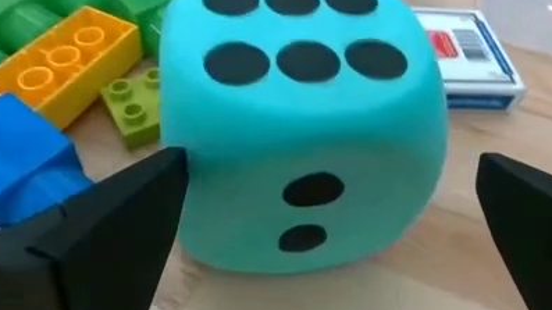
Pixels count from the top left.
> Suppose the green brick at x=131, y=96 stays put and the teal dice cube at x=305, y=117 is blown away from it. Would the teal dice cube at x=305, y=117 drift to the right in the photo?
yes
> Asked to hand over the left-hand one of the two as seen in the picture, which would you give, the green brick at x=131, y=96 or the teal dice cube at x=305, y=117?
the green brick
